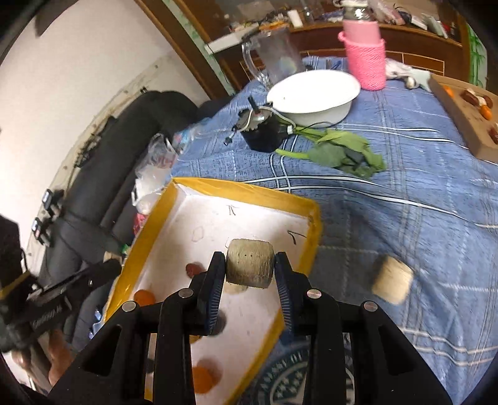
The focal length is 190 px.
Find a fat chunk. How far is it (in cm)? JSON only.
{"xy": [250, 262], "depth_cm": 11.4}
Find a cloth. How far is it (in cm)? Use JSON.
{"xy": [405, 174], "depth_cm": 16.4}
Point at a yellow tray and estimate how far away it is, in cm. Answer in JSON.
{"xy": [246, 188], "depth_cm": 21.3}
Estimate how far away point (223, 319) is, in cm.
18.3
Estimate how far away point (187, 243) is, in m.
0.258
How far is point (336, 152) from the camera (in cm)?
19.9
